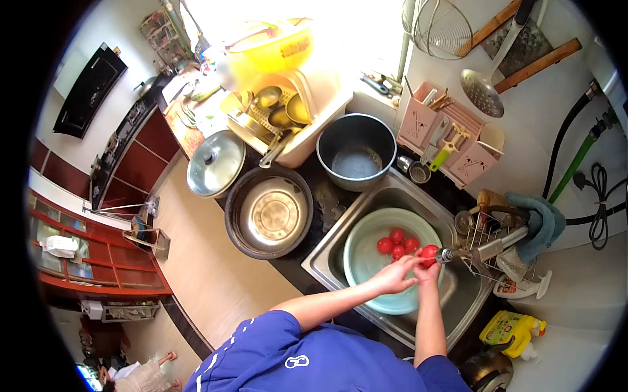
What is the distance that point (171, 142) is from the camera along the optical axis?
4.707 feet

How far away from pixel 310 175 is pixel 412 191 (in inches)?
14.26

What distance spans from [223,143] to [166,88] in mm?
1272

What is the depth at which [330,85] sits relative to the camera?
49.4 cm

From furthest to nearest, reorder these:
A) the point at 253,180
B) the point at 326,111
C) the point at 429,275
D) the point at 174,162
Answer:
1. the point at 174,162
2. the point at 253,180
3. the point at 326,111
4. the point at 429,275

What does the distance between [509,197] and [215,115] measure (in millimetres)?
1082

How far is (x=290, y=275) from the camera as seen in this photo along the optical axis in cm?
74.8

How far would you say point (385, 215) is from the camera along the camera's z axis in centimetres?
75.9

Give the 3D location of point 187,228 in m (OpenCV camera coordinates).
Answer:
(-1.484, 0.284, 1.576)

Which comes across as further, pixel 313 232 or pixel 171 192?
pixel 171 192

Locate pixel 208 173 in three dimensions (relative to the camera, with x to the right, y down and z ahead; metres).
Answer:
(-0.509, -0.104, 0.674)

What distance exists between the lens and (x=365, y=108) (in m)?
0.63

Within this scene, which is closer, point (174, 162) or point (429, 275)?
point (429, 275)

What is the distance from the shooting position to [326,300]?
0.34m

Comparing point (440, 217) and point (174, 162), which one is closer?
point (440, 217)

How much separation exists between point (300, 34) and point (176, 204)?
6.965 feet

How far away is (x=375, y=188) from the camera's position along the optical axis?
2.210 feet

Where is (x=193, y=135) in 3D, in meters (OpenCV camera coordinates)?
(-0.723, -0.328, 0.783)

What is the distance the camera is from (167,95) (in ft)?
3.17

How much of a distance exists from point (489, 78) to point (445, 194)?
0.47m

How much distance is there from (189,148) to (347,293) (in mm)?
939

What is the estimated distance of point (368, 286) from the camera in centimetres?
37.9

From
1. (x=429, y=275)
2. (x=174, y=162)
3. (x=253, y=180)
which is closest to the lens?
(x=429, y=275)
